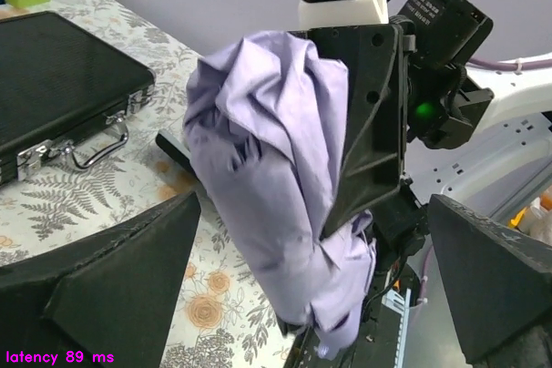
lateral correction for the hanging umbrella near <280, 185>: left
